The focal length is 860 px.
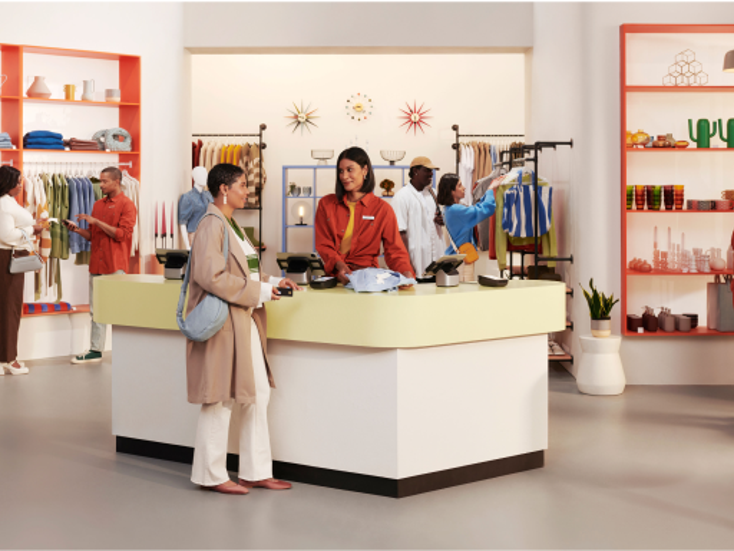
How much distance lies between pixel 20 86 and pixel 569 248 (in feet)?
16.4

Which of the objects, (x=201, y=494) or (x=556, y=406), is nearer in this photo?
(x=201, y=494)

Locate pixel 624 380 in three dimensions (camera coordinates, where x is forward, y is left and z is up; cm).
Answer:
(628, -186, -76)

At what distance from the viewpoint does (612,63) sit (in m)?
6.73

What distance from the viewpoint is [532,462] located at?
4249 millimetres

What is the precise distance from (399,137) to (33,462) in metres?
7.87

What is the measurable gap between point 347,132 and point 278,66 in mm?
1267

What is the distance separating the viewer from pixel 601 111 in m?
6.75

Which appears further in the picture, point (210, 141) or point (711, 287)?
point (210, 141)

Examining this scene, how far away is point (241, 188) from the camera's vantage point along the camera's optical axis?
12.5ft

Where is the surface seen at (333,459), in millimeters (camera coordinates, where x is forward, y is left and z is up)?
(3872, 153, -833)

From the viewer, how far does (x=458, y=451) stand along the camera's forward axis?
12.9 ft

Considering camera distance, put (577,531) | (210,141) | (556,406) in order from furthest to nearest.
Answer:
1. (210,141)
2. (556,406)
3. (577,531)

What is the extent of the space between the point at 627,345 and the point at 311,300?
3.72 metres

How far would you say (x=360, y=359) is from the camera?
3.75 metres

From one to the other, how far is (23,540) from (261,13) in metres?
6.00

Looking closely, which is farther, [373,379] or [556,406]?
[556,406]

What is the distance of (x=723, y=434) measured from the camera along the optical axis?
16.6ft

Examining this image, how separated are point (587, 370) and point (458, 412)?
8.62 feet

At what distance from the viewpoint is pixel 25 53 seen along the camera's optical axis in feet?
25.6

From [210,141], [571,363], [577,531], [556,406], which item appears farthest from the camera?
[210,141]

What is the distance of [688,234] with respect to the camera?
698 centimetres

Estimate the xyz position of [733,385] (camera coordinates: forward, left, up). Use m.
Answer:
(6.66, -2.80, -0.84)
